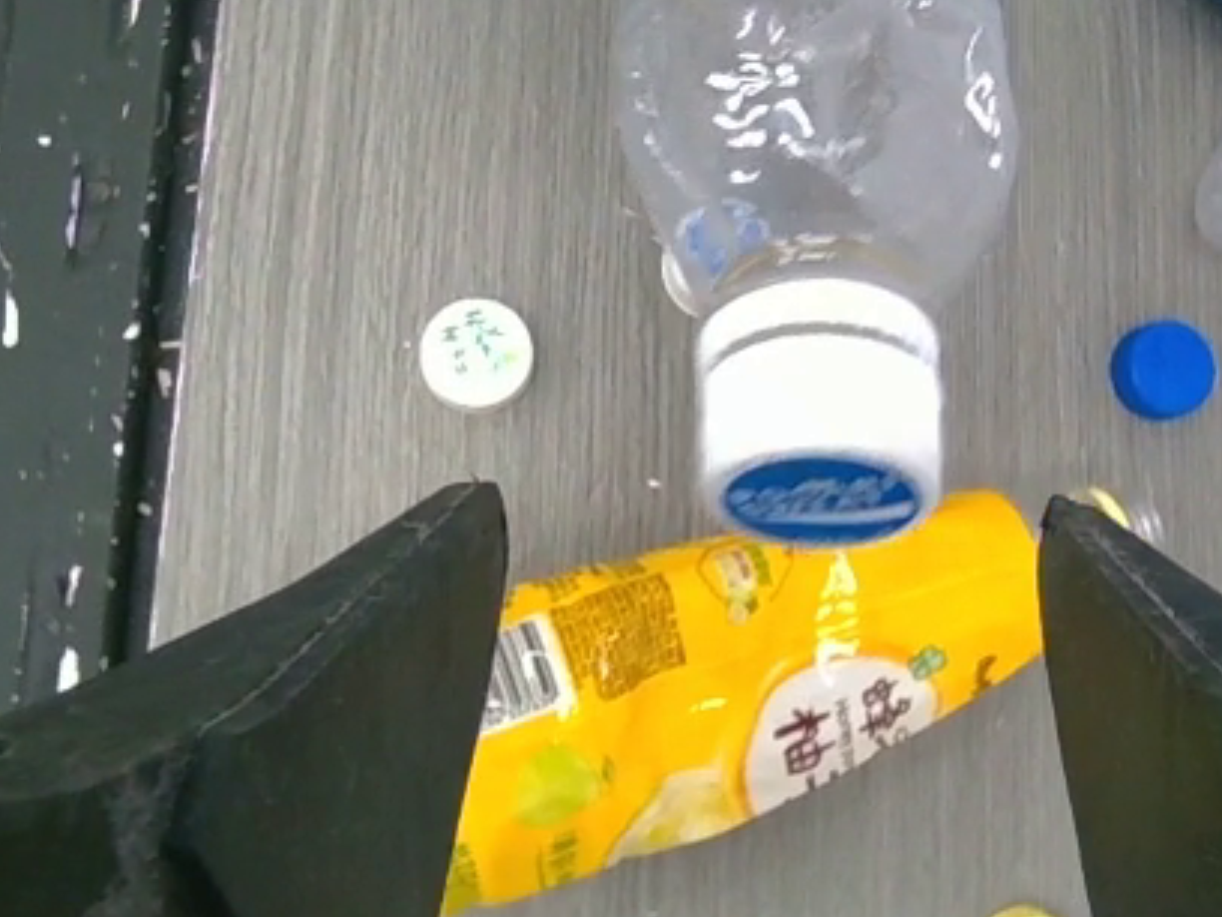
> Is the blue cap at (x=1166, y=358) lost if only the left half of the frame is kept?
yes
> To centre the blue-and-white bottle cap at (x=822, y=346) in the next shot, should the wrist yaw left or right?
right
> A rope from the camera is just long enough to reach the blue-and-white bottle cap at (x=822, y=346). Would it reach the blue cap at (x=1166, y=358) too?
no
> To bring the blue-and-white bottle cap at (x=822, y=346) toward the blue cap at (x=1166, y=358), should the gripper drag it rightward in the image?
yes
